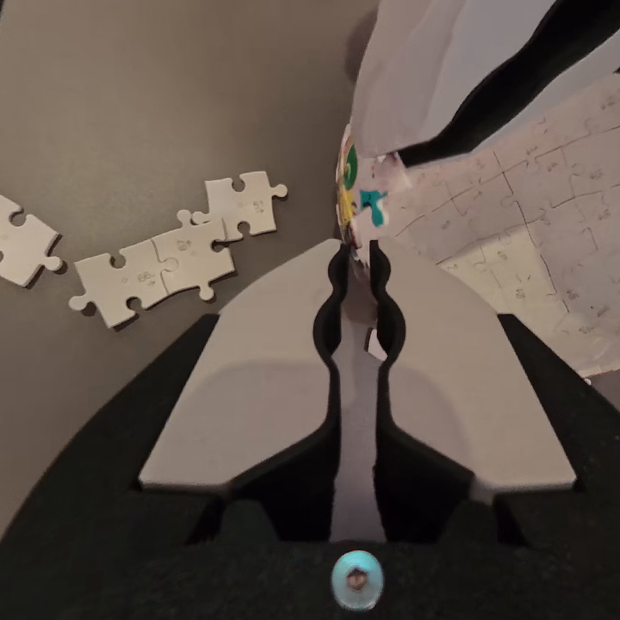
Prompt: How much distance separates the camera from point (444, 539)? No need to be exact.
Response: About 57 millimeters

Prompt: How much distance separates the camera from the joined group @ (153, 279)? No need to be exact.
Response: About 188 millimeters

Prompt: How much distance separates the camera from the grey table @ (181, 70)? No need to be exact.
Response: About 192 millimeters

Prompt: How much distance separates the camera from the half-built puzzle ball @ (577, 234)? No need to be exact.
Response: About 181 millimeters

